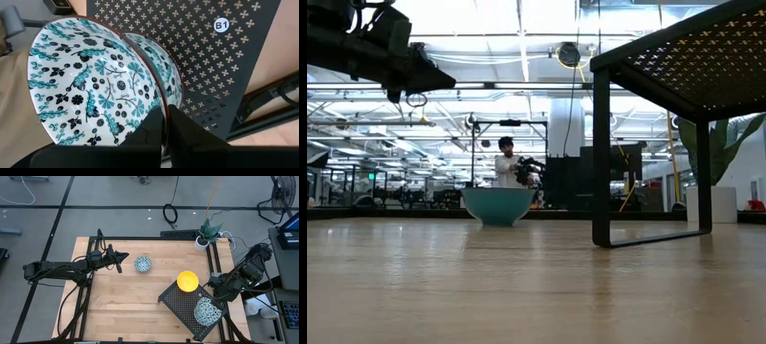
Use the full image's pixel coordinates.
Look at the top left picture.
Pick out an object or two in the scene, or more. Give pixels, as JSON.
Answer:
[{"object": "blue-and-white patterned mini bowl", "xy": [161, 60]}]

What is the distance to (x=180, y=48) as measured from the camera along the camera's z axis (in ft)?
0.690

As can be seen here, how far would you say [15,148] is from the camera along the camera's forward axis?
446 millimetres

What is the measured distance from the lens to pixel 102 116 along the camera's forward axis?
0.167 m

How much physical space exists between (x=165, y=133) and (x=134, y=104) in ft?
0.245

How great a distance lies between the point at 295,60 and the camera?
28.4 centimetres

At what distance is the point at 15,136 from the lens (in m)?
0.450

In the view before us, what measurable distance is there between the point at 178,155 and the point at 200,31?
162 millimetres

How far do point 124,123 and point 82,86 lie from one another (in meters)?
0.057

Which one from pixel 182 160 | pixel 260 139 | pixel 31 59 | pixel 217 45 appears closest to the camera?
pixel 182 160

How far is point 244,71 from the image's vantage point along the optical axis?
7.55 inches

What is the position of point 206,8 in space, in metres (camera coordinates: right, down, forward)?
(0.064, -0.085, 0.185)

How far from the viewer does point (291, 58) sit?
28.6cm

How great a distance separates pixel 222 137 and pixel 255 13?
0.513ft

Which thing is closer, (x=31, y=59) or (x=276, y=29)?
(x=31, y=59)

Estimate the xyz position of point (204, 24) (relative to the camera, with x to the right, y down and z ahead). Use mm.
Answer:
(64, -69, 191)

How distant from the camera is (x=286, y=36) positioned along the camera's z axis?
0.913ft

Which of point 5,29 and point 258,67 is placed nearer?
point 258,67
